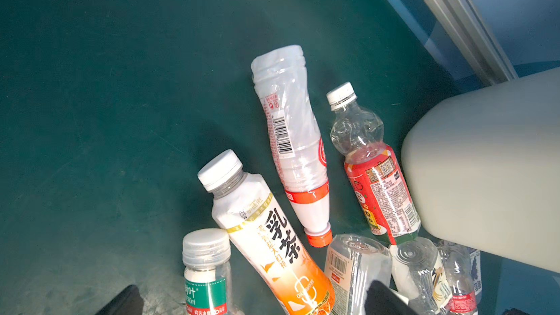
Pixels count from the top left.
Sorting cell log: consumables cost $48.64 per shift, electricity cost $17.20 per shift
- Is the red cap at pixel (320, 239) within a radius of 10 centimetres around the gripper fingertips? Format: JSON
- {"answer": false}
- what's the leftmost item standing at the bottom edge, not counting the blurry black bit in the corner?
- Bottle with a green label
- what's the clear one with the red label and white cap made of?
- Clear plastic
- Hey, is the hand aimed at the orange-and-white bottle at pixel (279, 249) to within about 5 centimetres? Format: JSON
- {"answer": false}
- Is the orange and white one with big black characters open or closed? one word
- Closed
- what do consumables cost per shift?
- Consumables cost $48.64 per shift.
